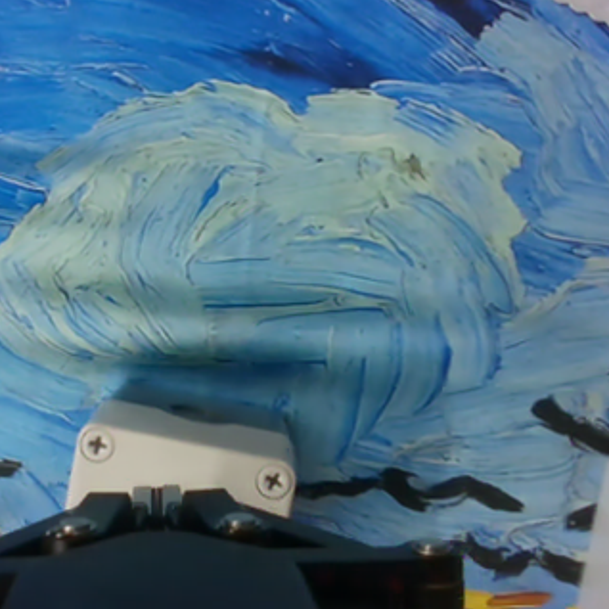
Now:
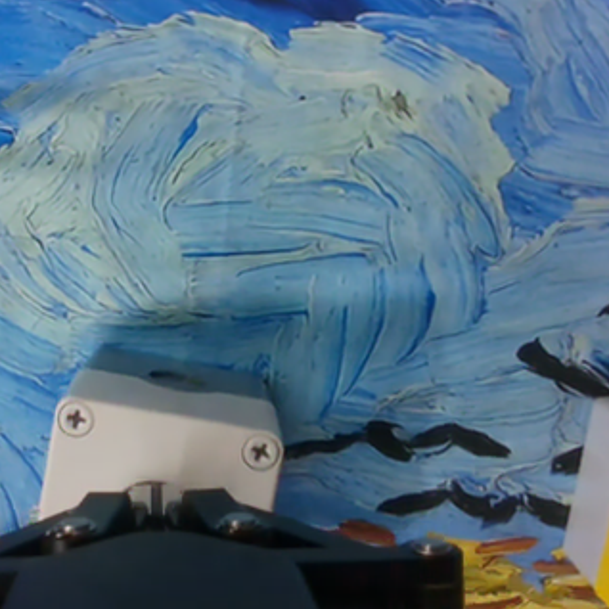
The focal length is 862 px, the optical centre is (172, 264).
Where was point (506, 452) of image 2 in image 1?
[520, 507]
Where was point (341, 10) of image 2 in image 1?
[357, 78]
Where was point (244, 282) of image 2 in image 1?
[263, 336]
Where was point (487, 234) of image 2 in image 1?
[501, 292]
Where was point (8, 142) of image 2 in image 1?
[41, 202]
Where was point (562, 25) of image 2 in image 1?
[570, 92]
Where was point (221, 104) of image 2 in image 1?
[241, 166]
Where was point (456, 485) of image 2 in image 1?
[470, 537]
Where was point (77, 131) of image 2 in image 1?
[105, 191]
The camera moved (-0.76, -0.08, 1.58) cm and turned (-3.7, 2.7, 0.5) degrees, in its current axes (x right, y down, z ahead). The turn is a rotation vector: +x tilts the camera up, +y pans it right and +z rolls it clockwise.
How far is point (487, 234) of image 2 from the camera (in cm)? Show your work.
Match in image 1: (501, 292)
Lens distortion: small
Without the rotation = (501, 292) rotated by (3.7, -2.7, -0.5) degrees = (455, 234)
Disparity in x = 455 - 487 = -32 px
Pixels from centre = 455 - 172 = 283 px
Depth = (focal length * move right - pixels from centre * move ahead) / disparity = (862 * (-0.76) - 283 * 1.58) / (-32) = (-655.12 - 447.14) / (-32) = -1102.26 / (-32) = 34.4 cm
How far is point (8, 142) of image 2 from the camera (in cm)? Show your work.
Match in image 1: (41, 202)
Lens distortion: small
Without the rotation = (41, 202) rotated by (3.7, -2.7, -0.5) degrees = (-3, 146)
Disparity in x = -3 - 8 = -11 px
Pixels from centre = -3 - 172 = -175 px
Depth = (focal length * move right - pixels from centre * move ahead) / disparity = (862 * (-0.76) - (-175) * 1.58) / (-11) = (-655.12 - (-276.5)) / (-11) = -378.62 / (-11) = 34.4 cm
